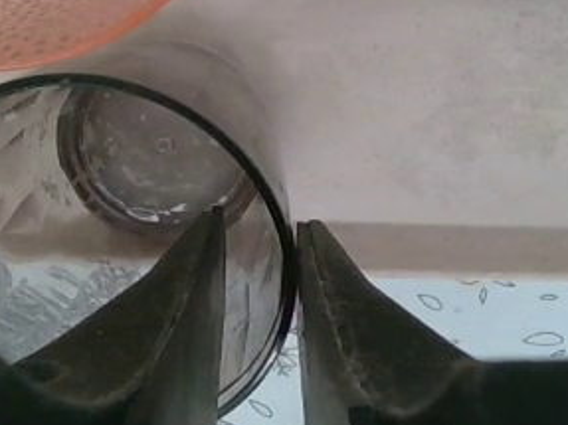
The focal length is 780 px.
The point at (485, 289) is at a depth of 229 millimeters.
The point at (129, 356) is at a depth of 83 millimeters.
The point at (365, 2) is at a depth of 192 millimeters.
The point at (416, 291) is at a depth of 230 millimeters.
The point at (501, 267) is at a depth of 222 millimeters.
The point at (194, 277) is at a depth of 110 millimeters.
